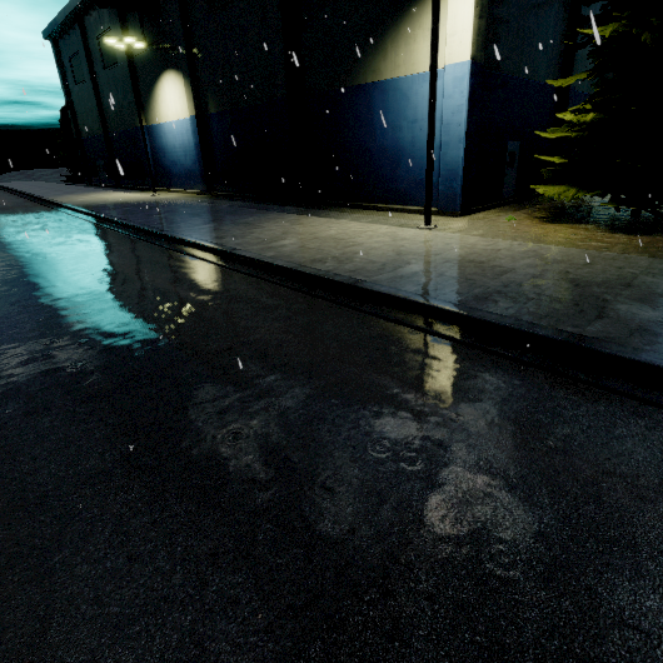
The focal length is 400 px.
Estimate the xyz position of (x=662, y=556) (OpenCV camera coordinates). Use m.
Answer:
(2.18, 1.47, 2.66)

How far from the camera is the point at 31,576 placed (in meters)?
2.84

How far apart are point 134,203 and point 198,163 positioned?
6.85 metres

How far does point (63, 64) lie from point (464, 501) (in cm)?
5960

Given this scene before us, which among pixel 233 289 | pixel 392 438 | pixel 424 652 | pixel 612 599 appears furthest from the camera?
pixel 233 289

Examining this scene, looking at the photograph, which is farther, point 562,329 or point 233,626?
point 562,329

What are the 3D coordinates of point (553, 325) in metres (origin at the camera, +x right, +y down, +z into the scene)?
(3.02, -0.09, 5.33)

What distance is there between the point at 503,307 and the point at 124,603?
5.59 metres

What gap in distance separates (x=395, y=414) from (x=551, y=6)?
2168cm

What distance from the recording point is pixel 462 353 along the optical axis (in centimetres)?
532

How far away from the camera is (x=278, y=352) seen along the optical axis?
5633 mm

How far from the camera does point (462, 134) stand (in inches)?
545

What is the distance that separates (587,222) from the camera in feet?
42.3

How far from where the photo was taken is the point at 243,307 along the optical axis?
734cm

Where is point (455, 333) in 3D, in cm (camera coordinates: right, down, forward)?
(180, 1, 573)

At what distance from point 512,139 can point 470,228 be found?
7703 mm

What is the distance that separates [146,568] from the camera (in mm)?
2828

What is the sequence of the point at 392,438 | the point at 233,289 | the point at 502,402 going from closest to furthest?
the point at 392,438 → the point at 502,402 → the point at 233,289

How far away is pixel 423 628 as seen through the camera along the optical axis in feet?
7.81

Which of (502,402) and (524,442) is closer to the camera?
(524,442)

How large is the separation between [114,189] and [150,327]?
3934cm

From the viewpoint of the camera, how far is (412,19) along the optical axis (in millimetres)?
14236

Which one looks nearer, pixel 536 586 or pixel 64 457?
pixel 536 586
